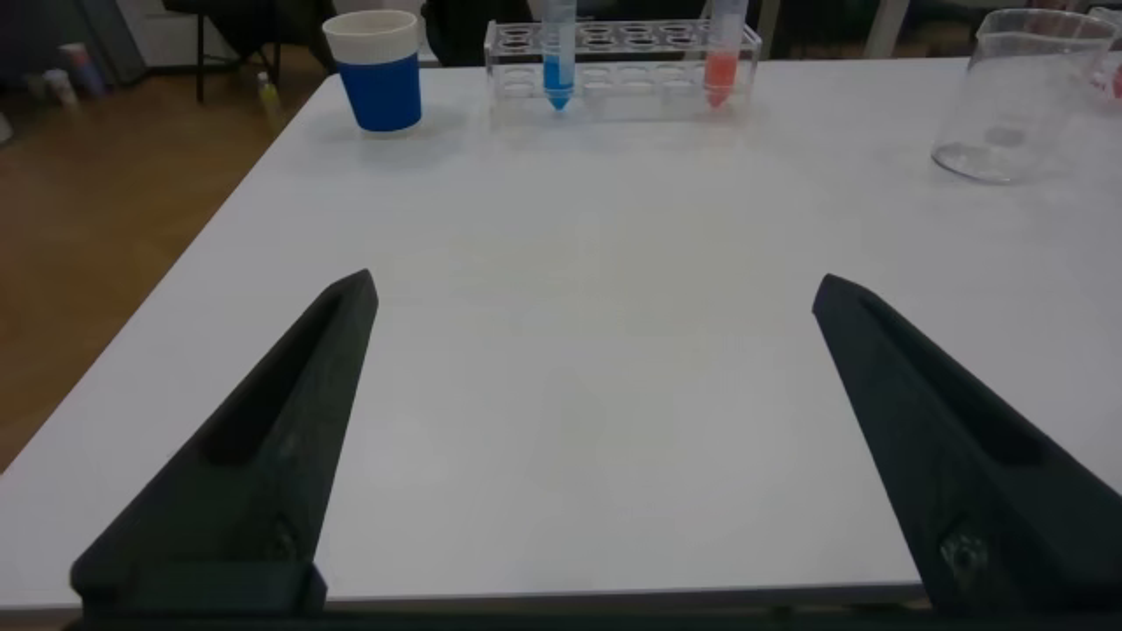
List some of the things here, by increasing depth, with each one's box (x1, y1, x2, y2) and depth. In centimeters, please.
clear beaker: [933, 9, 1118, 182], 37.9 cm
blue and white cup: [323, 11, 421, 131], 45.0 cm
tube with red liquid: [705, 0, 749, 109], 50.1 cm
tube with blue liquid: [542, 0, 577, 112], 50.4 cm
clear test tube rack: [484, 19, 761, 124], 57.6 cm
yellow bottle: [258, 72, 286, 135], 213.8 cm
white bottle: [44, 68, 79, 107], 244.5 cm

